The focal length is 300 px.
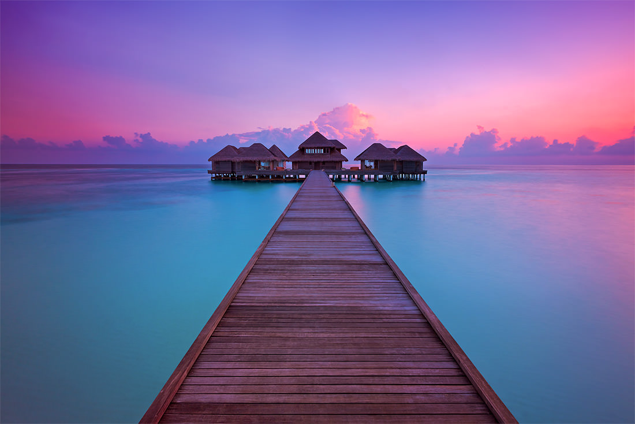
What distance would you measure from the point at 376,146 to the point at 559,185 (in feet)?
75.1

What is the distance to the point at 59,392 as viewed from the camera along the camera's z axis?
4352mm

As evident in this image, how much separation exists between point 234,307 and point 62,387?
3332 mm

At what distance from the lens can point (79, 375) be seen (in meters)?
4.64

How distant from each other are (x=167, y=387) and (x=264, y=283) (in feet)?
6.43

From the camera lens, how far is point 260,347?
274 centimetres

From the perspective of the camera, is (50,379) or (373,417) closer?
(373,417)

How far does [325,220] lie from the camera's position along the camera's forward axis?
7.94m

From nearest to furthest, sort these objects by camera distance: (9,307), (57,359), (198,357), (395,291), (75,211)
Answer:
1. (198,357)
2. (395,291)
3. (57,359)
4. (9,307)
5. (75,211)

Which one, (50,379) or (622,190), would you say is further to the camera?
(622,190)

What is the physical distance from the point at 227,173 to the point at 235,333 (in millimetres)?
35846

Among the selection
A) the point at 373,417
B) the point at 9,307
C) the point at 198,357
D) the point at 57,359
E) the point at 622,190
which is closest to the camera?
the point at 373,417

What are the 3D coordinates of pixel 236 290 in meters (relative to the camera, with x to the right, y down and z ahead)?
(-1.03, 1.00, 3.82)

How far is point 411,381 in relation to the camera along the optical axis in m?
2.37

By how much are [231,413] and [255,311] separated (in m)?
1.35

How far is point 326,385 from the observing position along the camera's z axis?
231 centimetres

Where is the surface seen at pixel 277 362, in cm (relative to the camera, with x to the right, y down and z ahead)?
(-34, 128, 254)

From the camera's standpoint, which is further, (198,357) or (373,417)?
(198,357)

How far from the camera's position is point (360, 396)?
2223mm

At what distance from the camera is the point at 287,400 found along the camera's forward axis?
2170 millimetres

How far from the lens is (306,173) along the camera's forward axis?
33.7 metres

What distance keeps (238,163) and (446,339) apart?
117ft

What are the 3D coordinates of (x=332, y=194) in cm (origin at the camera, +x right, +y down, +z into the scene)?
(63, -72, 1266)
